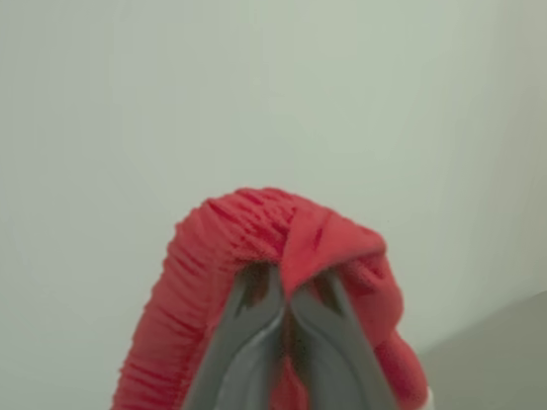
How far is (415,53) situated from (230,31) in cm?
40.2

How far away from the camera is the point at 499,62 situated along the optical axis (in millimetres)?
1042

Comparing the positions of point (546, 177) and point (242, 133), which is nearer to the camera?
point (242, 133)

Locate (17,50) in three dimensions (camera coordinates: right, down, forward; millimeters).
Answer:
(-254, -153, 478)

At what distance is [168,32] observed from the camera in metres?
0.578

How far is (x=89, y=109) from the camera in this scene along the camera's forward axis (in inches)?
20.74

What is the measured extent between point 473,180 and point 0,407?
890mm

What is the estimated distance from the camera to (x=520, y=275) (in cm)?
113.3

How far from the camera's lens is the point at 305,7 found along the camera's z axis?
0.709 m

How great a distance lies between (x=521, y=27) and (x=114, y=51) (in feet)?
3.016

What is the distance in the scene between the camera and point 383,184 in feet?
2.723

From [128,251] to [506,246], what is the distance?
87.6 cm

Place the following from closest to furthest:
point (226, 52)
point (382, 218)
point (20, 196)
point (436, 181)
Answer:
point (20, 196) → point (226, 52) → point (382, 218) → point (436, 181)

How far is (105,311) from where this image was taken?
54.8 cm

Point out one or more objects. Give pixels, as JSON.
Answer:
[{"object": "red fabric", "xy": [253, 228]}]

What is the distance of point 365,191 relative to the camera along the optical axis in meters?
0.806

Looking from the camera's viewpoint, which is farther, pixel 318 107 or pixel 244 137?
pixel 318 107

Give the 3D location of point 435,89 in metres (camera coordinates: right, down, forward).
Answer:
(0.313, -0.222, 0.910)
